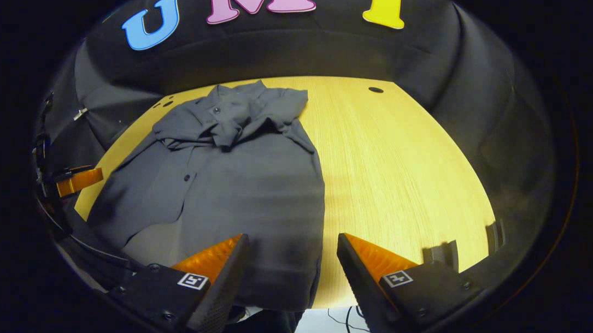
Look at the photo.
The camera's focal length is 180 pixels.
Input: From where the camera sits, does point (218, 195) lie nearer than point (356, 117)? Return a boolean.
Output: True
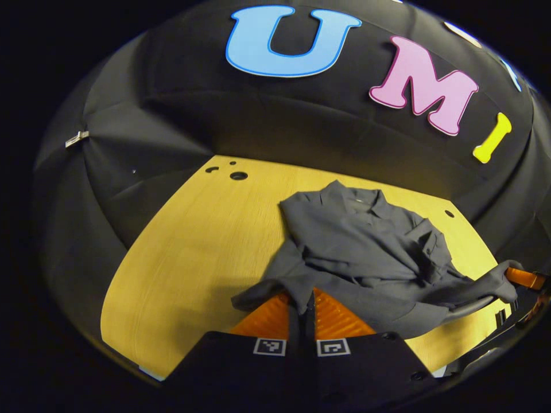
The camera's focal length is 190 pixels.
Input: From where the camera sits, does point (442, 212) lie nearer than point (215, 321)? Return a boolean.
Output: False
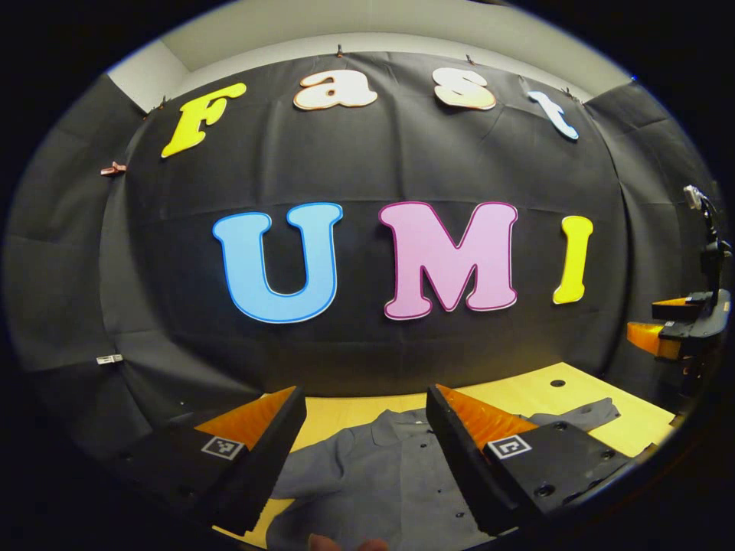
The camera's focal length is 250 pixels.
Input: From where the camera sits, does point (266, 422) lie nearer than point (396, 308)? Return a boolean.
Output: True
